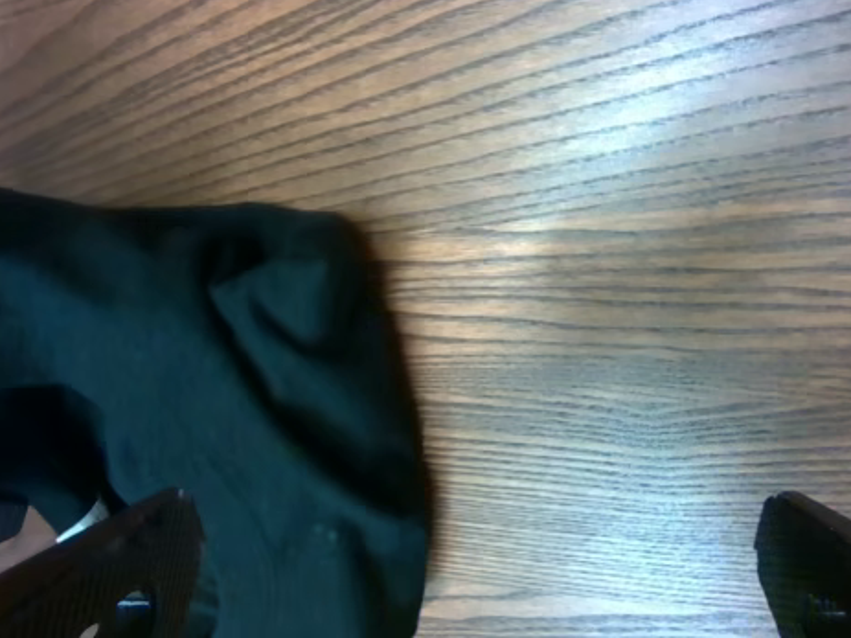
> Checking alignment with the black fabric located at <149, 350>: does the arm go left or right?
Going by the photo, left.
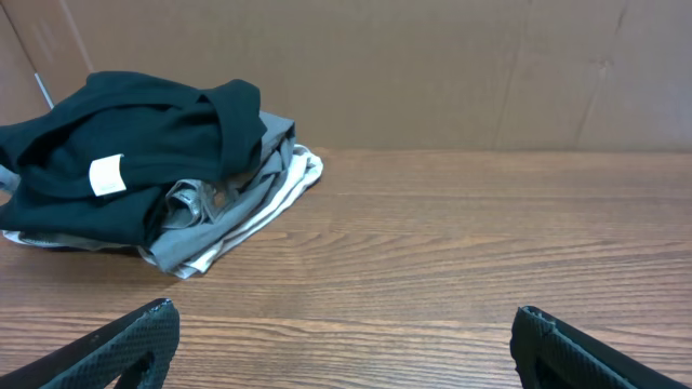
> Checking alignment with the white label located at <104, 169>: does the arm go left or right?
Going by the photo, left.
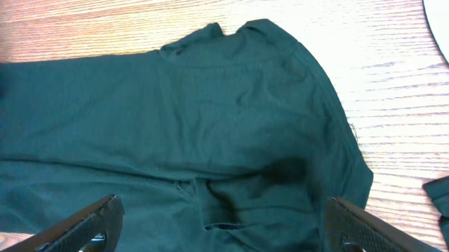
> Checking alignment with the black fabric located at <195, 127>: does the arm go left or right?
Going by the photo, left.
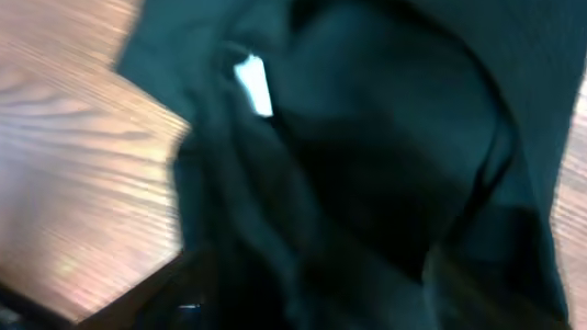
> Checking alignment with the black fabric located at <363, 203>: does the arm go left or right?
Going by the photo, right.
